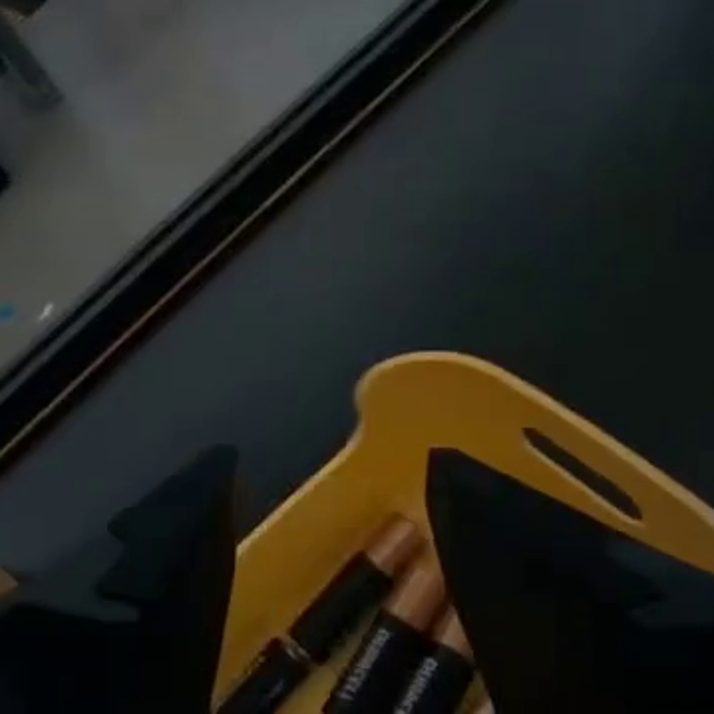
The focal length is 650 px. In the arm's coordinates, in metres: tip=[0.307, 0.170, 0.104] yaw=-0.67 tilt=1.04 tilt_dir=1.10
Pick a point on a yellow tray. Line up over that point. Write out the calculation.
Yellow tray: at (565, 476)
Going straight down, the gripper lands at: (415, 619)
Gap right in the picture ≈ 0.045 m
Gap up in the picture ≈ 0.023 m
Picture right, in the arm's axes = (cos(yaw), sin(yaw)) = (cos(-0.67), sin(-0.67)) = (0.784, -0.621)
Picture up, in the arm's axes = (-sin(yaw), cos(yaw)) = (0.621, 0.784)
Move = gap right × picture right + gap up × picture up = 0.045 × (0.784, -0.621) + 0.023 × (0.621, 0.784) = (0.050, -0.010) m
New position = tip + move = (0.307, 0.170) + (0.050, -0.010) = (0.357, 0.160) m
Distance to move = √(0.050² + (-0.010)²) = 0.051 m
Lined up already (within 0.02 m)? 0.051 ≥ 0.02, so no
